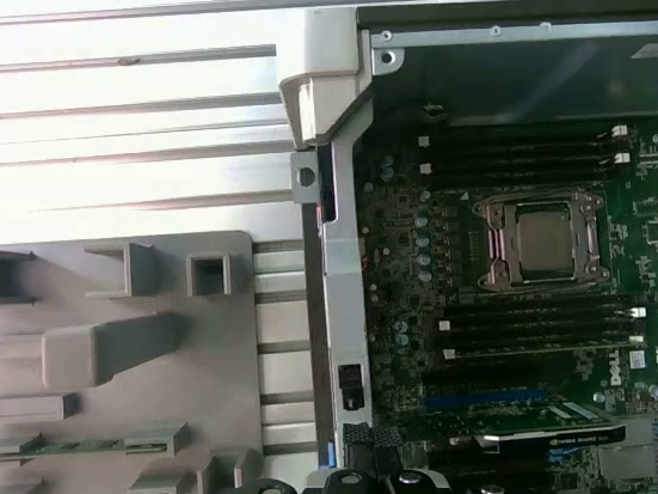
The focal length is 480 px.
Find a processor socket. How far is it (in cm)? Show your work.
Position in the image: (542, 233)
Edge pixels: (488, 245), (598, 237)
Apparent span = √((598 - 488)² + (245 - 237)²) = 110 px
Physical span ≈ 8.5 cm
Depth = focal length · physical span / apparent span = 480 · 8.5 / 110 = 37.1 cm
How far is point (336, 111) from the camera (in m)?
0.212
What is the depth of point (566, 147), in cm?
36.2
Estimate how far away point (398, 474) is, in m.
0.120
